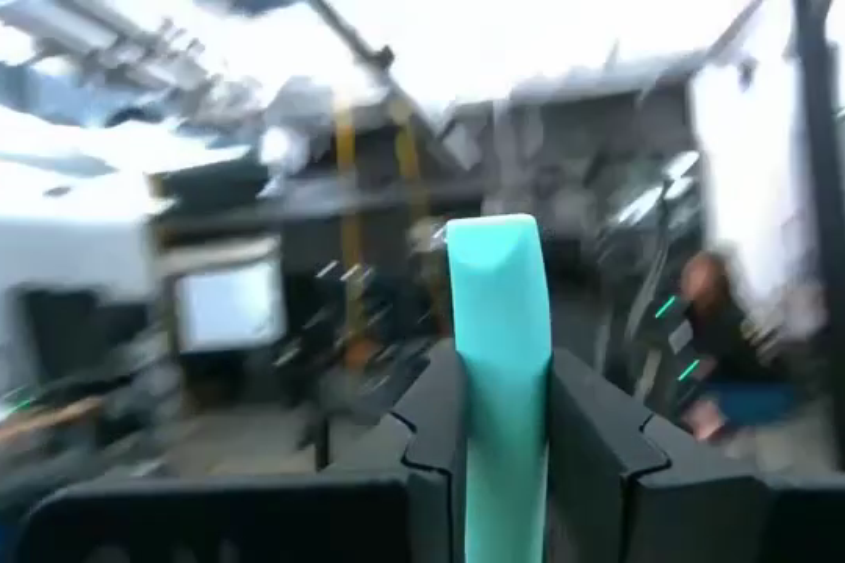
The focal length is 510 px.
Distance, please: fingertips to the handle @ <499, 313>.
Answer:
20 mm, roughly.
